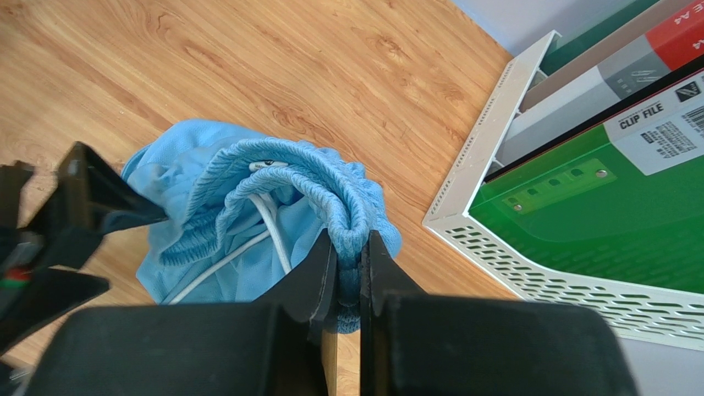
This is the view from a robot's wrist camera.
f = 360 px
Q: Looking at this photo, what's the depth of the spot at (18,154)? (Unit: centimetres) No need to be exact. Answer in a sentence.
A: The distance from the camera to the spot at (18,154) is 34 cm.
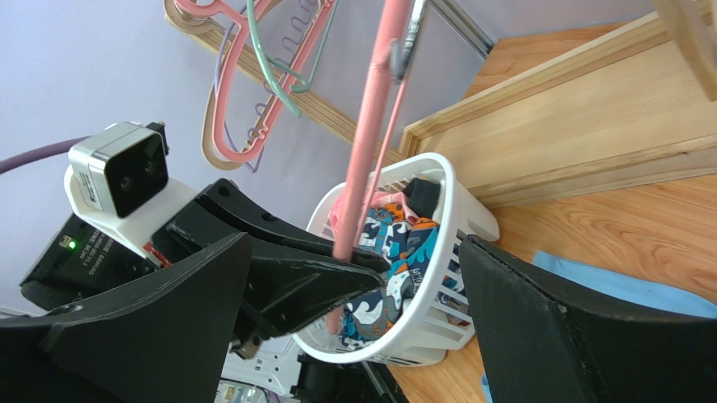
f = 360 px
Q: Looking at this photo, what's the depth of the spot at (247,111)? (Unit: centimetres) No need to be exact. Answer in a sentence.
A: The distance from the camera to the spot at (247,111) is 64 cm.
